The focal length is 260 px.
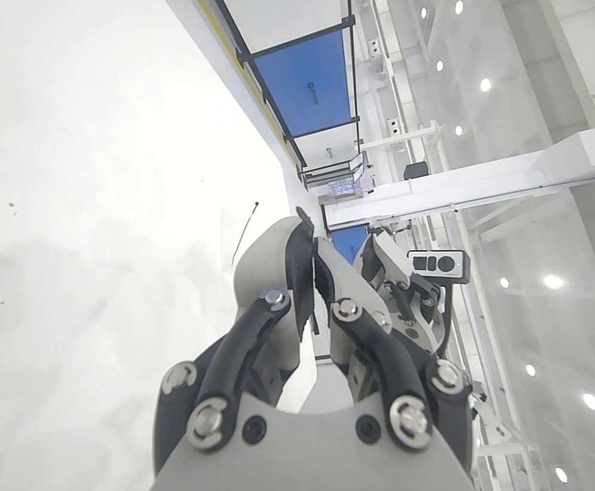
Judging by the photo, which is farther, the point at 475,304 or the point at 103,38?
the point at 475,304

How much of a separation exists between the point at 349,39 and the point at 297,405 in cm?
219.0

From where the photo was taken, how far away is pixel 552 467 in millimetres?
3603

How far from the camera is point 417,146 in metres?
4.402

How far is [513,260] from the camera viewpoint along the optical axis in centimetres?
358.6

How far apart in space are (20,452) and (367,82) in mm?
5038

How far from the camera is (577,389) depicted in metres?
3.037

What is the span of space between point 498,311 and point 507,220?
4.623ft

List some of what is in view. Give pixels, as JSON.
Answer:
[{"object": "thin black zip tie strip", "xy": [244, 230]}]

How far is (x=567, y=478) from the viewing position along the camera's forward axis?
3.405 meters

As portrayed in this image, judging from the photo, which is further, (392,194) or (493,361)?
(493,361)

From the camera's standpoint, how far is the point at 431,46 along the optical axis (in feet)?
13.312

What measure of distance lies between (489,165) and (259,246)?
11.588ft

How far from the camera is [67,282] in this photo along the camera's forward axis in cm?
16.6

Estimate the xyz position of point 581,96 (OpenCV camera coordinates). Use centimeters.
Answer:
(271.8, -143.3, 235.0)

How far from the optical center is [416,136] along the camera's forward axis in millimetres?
4205

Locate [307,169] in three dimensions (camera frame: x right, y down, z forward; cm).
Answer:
(13.6, -93.8, 316.6)

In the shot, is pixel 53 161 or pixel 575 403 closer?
pixel 53 161
